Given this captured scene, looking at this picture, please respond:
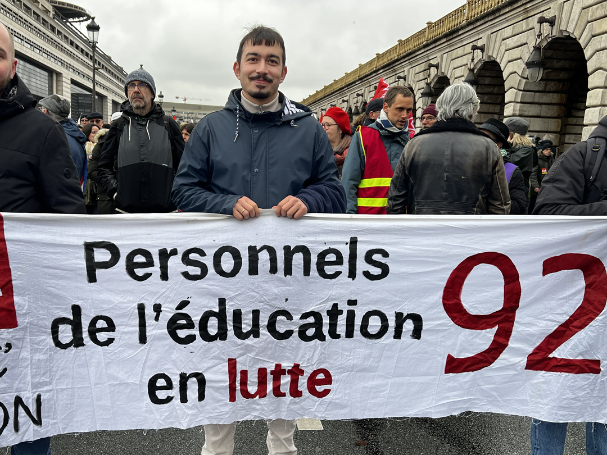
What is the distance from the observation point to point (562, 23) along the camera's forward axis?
55.3 feet

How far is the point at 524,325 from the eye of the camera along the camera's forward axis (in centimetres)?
252

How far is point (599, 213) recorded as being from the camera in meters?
2.48

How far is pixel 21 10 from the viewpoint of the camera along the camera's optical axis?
69.3m

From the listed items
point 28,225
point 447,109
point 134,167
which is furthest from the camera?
point 134,167

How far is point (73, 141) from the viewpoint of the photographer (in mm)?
5073

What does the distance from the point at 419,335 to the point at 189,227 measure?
1211 mm

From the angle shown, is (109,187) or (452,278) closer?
(452,278)

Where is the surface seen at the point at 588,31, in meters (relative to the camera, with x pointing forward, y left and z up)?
(15.78, -8.19, 5.63)

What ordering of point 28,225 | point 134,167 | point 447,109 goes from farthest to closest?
point 134,167
point 447,109
point 28,225

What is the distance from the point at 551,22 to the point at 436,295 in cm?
1782

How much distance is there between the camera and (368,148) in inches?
166

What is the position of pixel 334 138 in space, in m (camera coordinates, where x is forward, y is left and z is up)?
(5.40, -0.31, 0.92)

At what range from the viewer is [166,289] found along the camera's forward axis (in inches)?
89.8

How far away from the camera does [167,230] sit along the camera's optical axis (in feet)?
7.50

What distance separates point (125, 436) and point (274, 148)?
198 cm

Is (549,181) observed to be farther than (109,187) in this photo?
No

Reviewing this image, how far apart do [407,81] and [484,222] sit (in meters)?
28.5

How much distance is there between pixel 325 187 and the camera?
8.25ft

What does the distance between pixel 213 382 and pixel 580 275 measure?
1.83 metres

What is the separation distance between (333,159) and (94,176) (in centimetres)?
281

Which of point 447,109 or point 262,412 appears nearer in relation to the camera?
point 262,412

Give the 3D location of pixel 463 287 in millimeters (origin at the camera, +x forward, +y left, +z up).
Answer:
(2499, -763, -291)
